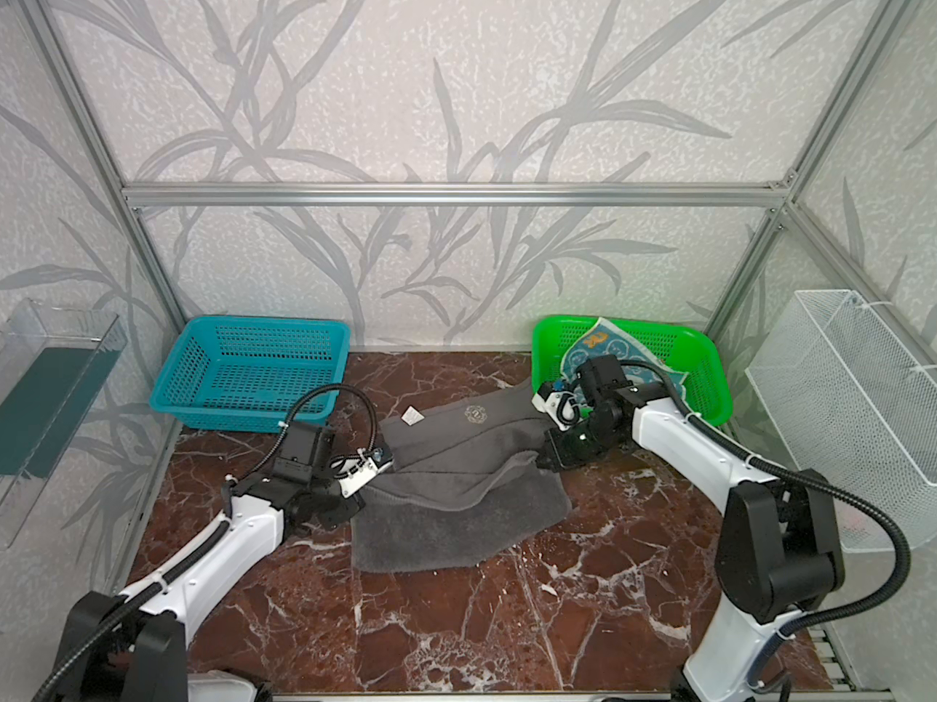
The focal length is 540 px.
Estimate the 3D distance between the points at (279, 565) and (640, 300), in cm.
92.5
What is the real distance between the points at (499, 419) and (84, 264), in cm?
80.5
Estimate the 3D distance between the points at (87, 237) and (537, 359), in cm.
84.6
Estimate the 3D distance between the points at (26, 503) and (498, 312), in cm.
91.6
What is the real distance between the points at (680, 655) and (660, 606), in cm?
7.5
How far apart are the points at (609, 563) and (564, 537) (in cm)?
8.5
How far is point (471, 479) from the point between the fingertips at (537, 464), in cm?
12.6
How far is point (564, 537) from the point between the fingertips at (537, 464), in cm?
14.6
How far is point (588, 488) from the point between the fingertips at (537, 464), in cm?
15.7
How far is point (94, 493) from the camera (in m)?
0.92
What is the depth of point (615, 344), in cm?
118.3
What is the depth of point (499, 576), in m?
0.90
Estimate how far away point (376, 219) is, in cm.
102.9
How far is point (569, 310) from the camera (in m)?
1.21
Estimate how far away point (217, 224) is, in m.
1.03
